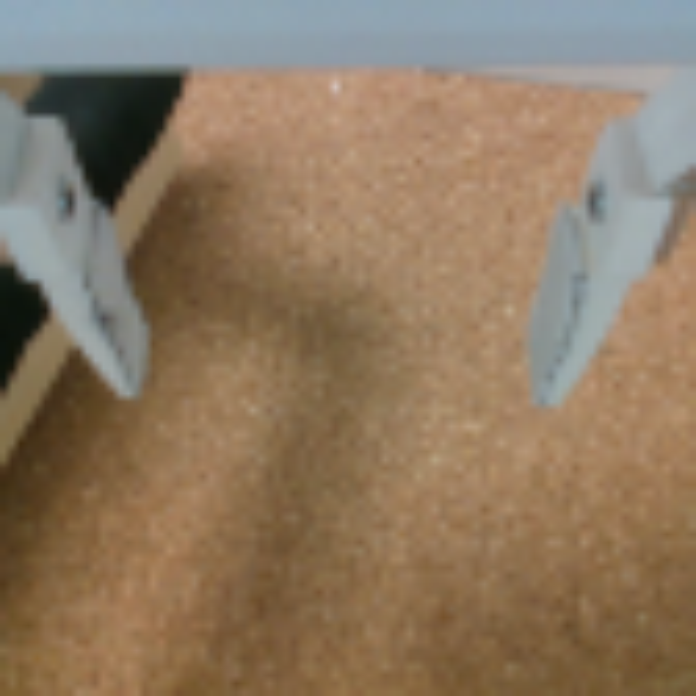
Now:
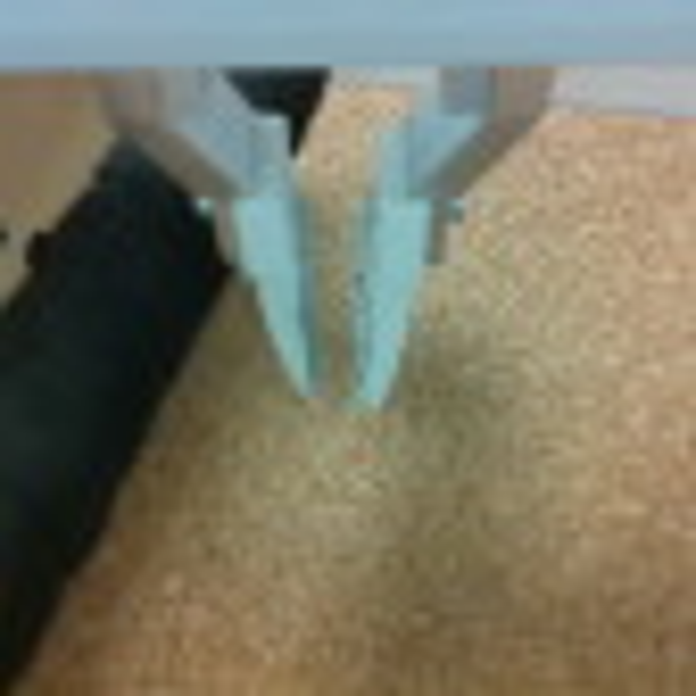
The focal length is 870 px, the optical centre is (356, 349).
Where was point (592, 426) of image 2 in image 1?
[452, 361]
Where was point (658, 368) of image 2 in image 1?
[511, 311]
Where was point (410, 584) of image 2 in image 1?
[289, 491]
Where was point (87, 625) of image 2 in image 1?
[20, 526]
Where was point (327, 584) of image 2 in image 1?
[221, 491]
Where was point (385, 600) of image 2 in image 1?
[268, 504]
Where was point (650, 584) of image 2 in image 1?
[483, 489]
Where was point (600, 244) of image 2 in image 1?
[476, 202]
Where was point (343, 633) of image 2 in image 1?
[232, 531]
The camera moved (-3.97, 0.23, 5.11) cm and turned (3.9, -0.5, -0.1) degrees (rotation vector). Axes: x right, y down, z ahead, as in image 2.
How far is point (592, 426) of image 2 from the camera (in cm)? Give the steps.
Same point in image 1: (452, 361)
Lens distortion: small
Without the rotation = (452, 361) rotated by (-3.9, 0.5, 0.1) degrees = (460, 421)
Shift in x = 460 - 592 = -132 px
Pixels from centre = 460 - 356 = 104 px
Depth = (focal length * move right - pixels from centre * move ahead) / shift = (870 * (-3.97) - 104 * 5.11) / (-132) = (-3453.9 - 531.44) / (-132) = -3985.34 / (-132) = 30.2 cm
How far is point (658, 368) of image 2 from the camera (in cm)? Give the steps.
Same point in image 1: (511, 311)
Lens distortion: small
Without the rotation = (511, 311) rotated by (-3.9, 0.5, 0.1) degrees = (519, 371)
Shift in x = 519 - 658 = -139 px
Pixels from centre = 519 - 356 = 163 px
Depth = (focal length * move right - pixels from centre * move ahead) / shift = (870 * (-3.97) - 163 * 5.11) / (-139) = (-3453.9 - 832.93) / (-139) = -4286.83 / (-139) = 30.8 cm
